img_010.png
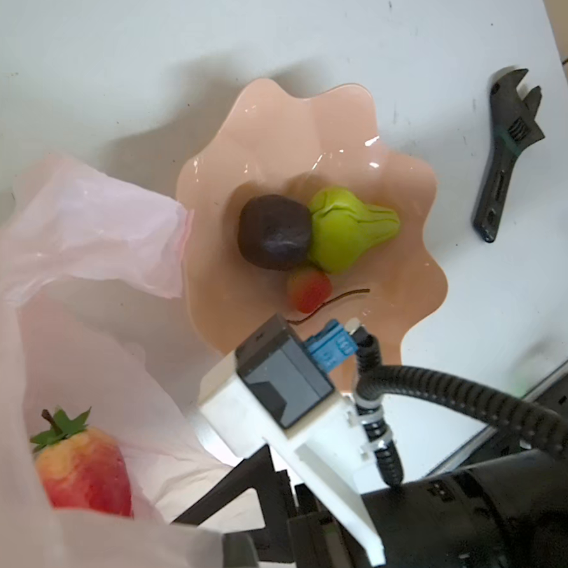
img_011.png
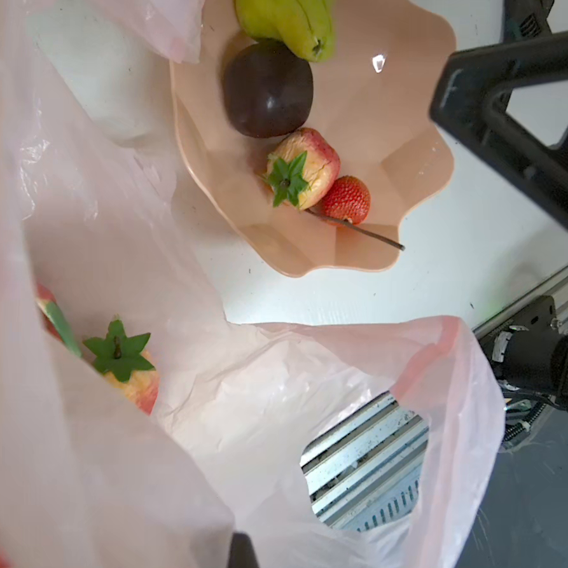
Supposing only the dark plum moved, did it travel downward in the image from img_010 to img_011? no
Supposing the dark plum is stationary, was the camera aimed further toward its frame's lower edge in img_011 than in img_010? yes
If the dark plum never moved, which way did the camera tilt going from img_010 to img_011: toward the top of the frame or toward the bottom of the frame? toward the bottom of the frame
